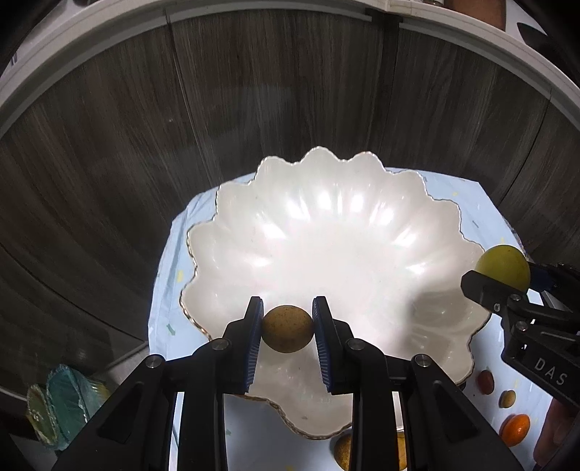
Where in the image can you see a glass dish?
[61,402]

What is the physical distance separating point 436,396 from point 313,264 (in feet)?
0.633

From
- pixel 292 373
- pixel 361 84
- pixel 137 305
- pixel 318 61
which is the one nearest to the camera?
pixel 292 373

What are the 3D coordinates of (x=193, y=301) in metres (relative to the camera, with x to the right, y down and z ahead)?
(-0.070, 0.041, 0.151)

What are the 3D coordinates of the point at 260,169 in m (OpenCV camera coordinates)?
(-0.030, -0.085, 0.234)

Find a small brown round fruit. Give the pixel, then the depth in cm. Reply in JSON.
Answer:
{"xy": [287, 328], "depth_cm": 10.0}

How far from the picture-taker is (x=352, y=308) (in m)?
0.206

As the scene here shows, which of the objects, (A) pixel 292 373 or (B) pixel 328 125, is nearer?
(A) pixel 292 373

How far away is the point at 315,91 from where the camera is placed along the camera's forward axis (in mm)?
344

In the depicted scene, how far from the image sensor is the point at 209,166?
1.100 feet

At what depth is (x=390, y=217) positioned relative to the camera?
250mm

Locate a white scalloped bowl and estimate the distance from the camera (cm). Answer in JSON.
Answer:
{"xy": [348, 236], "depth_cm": 25.5}

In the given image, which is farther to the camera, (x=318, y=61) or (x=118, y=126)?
(x=318, y=61)

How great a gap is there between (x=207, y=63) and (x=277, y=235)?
255mm

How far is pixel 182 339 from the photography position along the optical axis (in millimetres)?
188

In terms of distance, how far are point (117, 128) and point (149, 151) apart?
0.209 feet

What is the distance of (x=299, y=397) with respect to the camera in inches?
5.39

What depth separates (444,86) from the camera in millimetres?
274

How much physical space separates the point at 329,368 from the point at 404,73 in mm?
555

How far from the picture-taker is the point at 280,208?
0.818 ft
